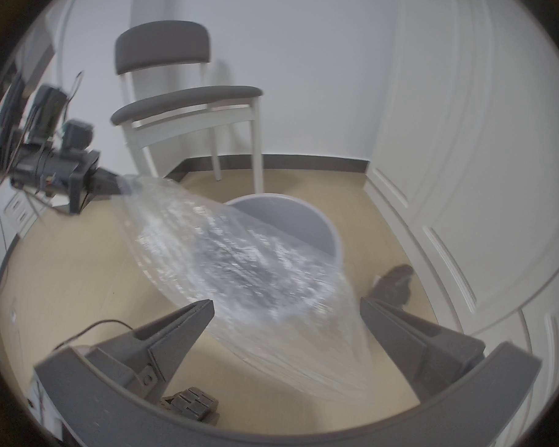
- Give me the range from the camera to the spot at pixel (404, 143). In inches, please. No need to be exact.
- Approx. 18 in.
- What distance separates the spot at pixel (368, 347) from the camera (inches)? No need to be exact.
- Approx. 11 in.
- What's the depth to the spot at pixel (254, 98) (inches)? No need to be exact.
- Approx. 14 in.
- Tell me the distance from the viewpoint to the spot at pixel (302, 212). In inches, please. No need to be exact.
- Approx. 12 in.
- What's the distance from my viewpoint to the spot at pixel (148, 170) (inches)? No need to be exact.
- Approx. 23 in.
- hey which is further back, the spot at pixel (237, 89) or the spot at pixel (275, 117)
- The spot at pixel (275, 117).
